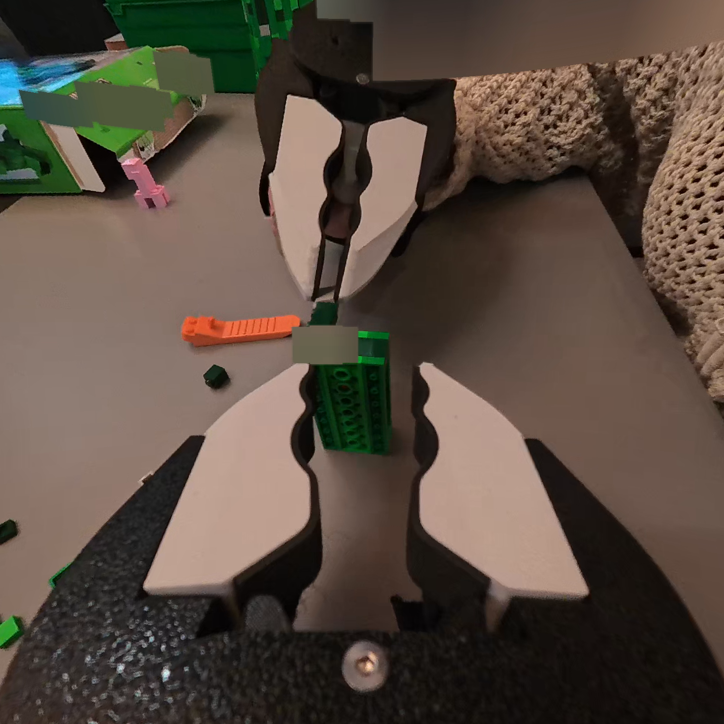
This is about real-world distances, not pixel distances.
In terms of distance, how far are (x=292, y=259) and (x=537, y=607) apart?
5.87 inches

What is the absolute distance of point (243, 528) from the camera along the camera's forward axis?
6.9 cm

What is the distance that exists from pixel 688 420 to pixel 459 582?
18.3 cm

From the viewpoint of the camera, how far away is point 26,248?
0.352 metres

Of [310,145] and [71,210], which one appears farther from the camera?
[71,210]

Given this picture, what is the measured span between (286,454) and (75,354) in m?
0.236

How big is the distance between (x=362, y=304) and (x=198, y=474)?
19.4 cm

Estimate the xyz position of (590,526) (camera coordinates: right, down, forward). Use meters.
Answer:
(0.042, 0.031, 0.070)

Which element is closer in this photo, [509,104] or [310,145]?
[310,145]

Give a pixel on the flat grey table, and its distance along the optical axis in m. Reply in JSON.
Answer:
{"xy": [48, 358], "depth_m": 0.251}

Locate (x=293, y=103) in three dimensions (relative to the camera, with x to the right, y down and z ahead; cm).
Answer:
(-3.1, -11.4, 18.5)

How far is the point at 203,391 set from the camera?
22.1cm

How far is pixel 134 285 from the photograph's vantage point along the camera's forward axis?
0.300m

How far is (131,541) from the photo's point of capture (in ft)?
0.216

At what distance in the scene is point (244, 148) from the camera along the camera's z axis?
47.4 cm

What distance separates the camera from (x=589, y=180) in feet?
1.154

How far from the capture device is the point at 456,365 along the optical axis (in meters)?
0.220

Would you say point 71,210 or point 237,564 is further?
point 71,210
